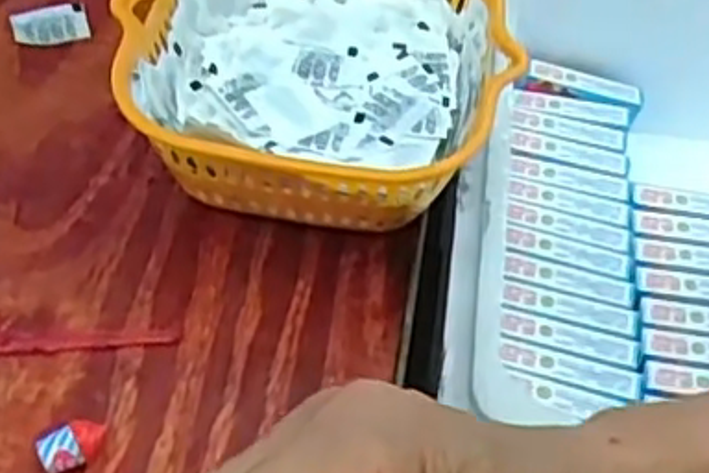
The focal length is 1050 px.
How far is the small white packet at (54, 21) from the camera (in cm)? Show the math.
Opposite edges: (12, 34), (88, 19)
True span: about 3.5 cm
Span in the image = sqrt((88 - 12)^2 + (34 - 19)^2) = 77 px
Distance = focal length * true span / span in the image = 1050 * 3.5 / 77 = 47.7 cm
